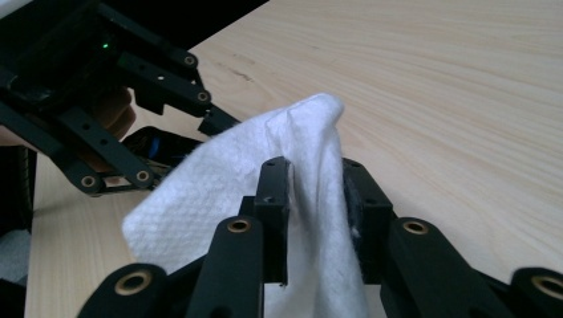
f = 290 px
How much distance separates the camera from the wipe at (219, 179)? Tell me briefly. Roughly 11.5 centimeters from the viewpoint.
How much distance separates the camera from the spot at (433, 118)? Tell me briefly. Roughly 20.4 centimeters from the viewpoint.
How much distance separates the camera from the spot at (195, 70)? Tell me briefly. Roughly 16.6 centimeters from the viewpoint.
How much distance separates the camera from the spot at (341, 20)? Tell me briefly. Roughly 35.9 centimeters from the viewpoint.
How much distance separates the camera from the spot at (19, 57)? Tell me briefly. Roughly 11.9 centimeters from the viewpoint.
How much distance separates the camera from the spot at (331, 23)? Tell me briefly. Roughly 36.5 centimeters from the viewpoint.
